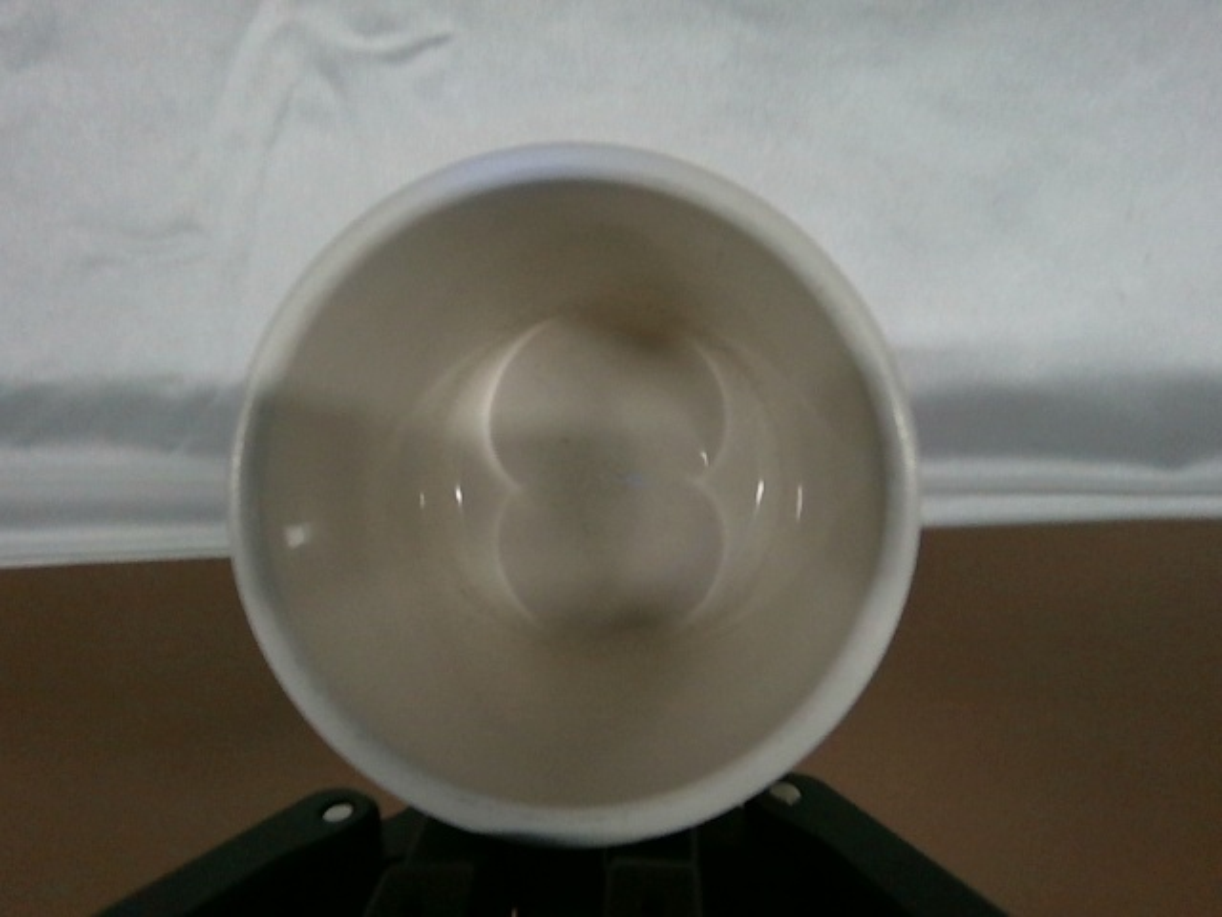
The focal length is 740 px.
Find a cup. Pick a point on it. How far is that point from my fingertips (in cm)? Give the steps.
Where the fingertips would meet: at (566, 730), depth ≈ 16.4 cm
Cup: at (575, 526), depth ≈ 18.2 cm
Ahead = object depth − fingertip depth = 18.2 − 16.4 = 1.8 cm
Right of the fingertips ≈ 0.1 cm
Down from the fingertips ≈ -4.4 cm
Distance = √(ahead² + right² + down²) = √(1.8² + 0.1² + (-4.4)²) = 4.8 cm
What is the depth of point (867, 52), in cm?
26.1
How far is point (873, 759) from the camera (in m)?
0.28
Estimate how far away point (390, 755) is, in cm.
9.9
